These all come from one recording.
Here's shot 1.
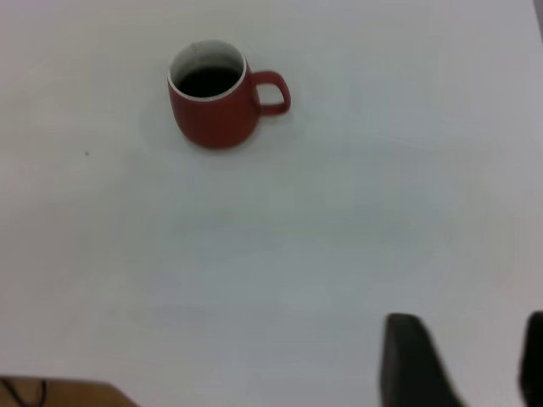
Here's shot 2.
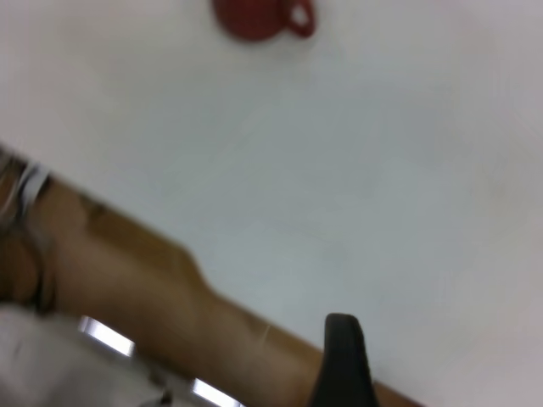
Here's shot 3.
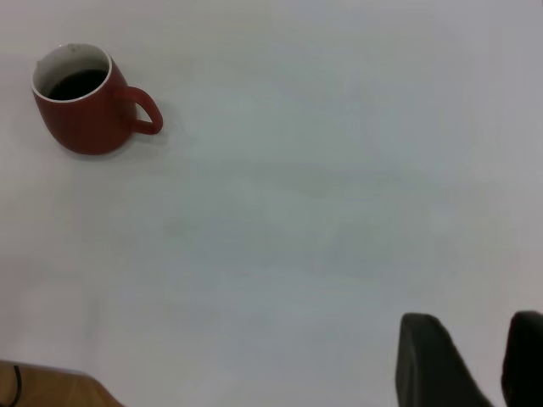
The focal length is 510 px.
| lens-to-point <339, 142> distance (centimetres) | 58.7 |
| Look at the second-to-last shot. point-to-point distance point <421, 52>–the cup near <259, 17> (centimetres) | 18.9 |
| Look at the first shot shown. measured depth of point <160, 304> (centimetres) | 50.3 |
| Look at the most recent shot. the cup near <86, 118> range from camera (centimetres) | 52.0 |
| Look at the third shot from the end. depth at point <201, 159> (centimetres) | 57.6 |
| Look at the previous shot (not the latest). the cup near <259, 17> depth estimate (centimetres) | 52.9 |
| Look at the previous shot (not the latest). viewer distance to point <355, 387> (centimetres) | 8.9 |
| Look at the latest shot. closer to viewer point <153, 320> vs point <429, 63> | point <153, 320> |
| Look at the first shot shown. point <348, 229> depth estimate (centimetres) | 53.2 |
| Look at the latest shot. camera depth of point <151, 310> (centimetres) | 48.8 |
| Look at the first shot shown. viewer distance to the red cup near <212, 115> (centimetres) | 51.7 |
